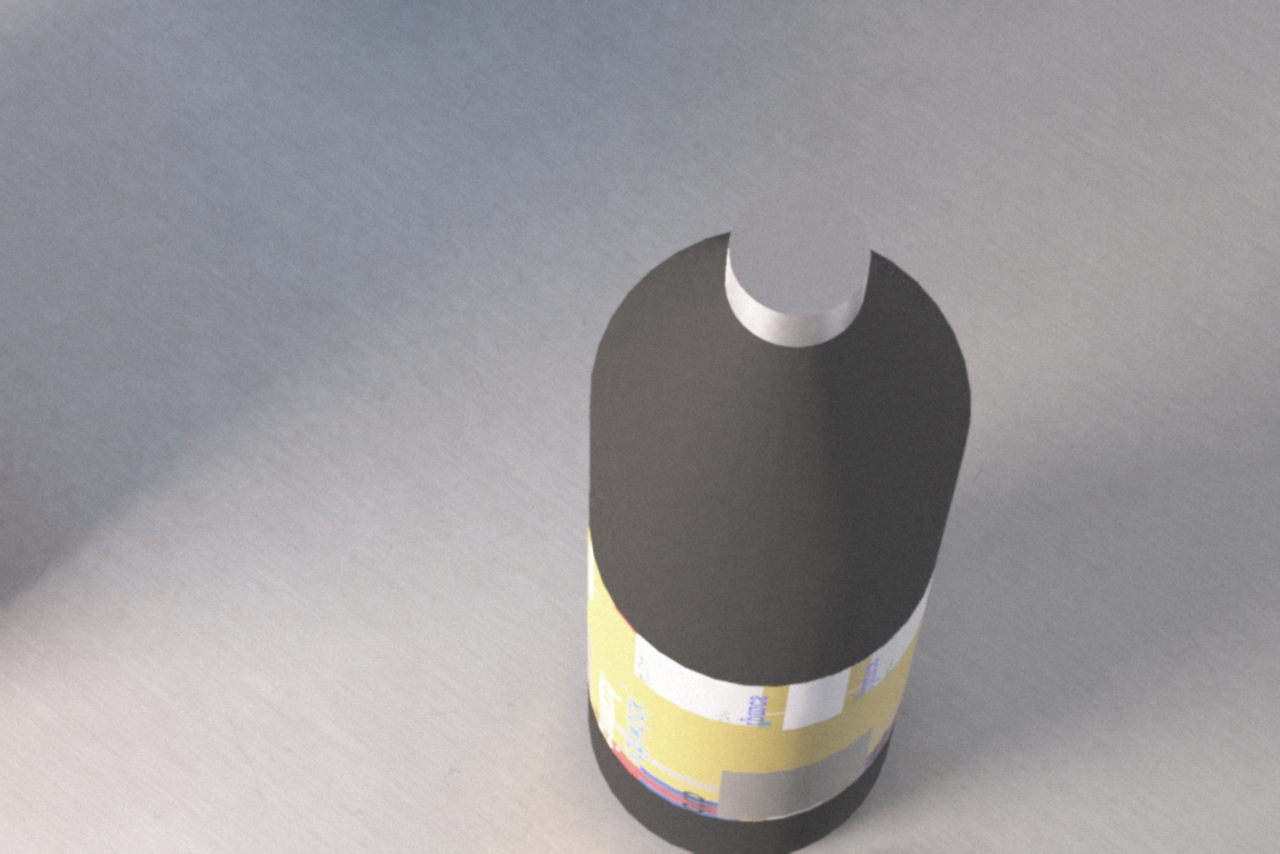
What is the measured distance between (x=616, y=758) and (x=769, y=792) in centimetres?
5.4

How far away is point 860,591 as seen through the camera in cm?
83.9

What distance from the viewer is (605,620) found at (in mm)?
918

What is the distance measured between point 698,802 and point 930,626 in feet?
0.362

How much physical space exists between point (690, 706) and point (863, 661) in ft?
0.164

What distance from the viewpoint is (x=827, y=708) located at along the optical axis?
2.999 feet

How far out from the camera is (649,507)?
81.9 centimetres

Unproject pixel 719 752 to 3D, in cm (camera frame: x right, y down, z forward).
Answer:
(2.1, 8.5, 94.1)

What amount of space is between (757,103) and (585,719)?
20.8 centimetres

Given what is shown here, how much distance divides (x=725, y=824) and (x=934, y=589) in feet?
0.360

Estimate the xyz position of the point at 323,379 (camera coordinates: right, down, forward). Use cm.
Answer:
(-9.5, -1.4, 108.7)

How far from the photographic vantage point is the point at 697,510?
0.811 metres

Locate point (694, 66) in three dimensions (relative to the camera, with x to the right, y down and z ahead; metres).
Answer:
(0.017, -0.112, 1.130)

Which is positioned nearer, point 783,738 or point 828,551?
point 828,551

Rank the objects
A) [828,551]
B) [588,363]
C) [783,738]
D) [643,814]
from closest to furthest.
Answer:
1. [828,551]
2. [783,738]
3. [643,814]
4. [588,363]

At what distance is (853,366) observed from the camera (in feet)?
2.576

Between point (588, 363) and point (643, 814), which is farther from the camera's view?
point (588, 363)

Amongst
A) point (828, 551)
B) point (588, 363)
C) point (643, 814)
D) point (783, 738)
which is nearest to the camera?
point (828, 551)

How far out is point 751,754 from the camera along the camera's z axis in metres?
0.939

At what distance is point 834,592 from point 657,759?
152 millimetres

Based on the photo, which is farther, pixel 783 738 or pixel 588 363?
pixel 588 363

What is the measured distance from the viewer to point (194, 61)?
1.128 m

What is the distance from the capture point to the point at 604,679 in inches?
37.83
